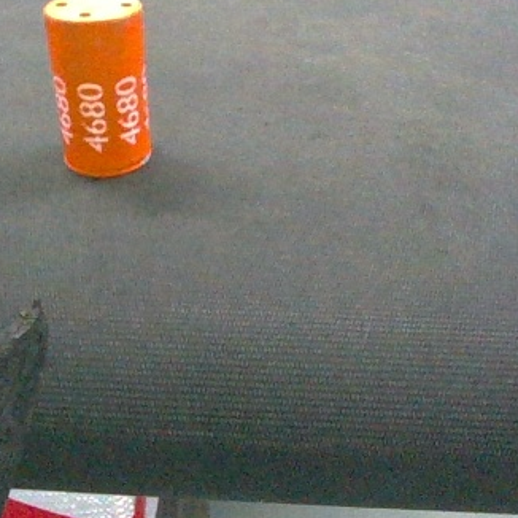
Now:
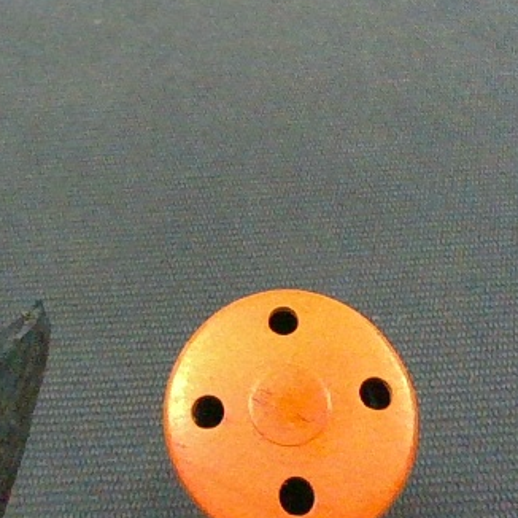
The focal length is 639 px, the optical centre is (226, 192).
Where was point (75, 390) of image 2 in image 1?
[1, 124]
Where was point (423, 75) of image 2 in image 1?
[242, 52]
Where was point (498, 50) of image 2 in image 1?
[290, 48]
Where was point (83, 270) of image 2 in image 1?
[20, 94]
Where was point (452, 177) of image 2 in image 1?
[237, 80]
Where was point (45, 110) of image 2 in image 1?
[21, 50]
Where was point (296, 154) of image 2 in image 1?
[155, 69]
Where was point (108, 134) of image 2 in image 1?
hidden
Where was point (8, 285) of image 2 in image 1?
out of view
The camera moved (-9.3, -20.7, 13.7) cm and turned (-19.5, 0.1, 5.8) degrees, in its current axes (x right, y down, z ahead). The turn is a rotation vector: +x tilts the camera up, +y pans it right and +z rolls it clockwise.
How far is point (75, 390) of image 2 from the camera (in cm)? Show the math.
In image 1: (1, 124)
Lens distortion: small
With the camera's turn undone = (1, 124) rotated by (19.5, -0.1, -5.8) degrees = (-40, -87)
Parallax in y = -87 - 390 = -477 px
Pixels from centre = -87 - 192 = -279 px
Depth = (focal length * move down - pixels from centre * move ahead) / parallax = (639 * (-20.7) - (-279) * 13.7) / (-477) = (-13227.3 - (-3822.3)) / (-477) = -9405 / (-477) = 19.7 cm
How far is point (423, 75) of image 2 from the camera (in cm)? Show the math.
In image 1: (242, 52)
Lens distortion: small
With the camera's turn undone = (242, 52) rotated by (19.5, -0.1, -5.8) degrees = (215, -206)
Parallax in y = -206 - 75 = -281 px
Pixels from centre = -206 - 192 = -398 px
Depth = (focal length * move down - pixels from centre * move ahead) / parallax = (639 * (-20.7) - (-398) * 13.7) / (-281) = (-13227.3 - (-5452.6)) / (-281) = -7774.7 / (-281) = 27.7 cm
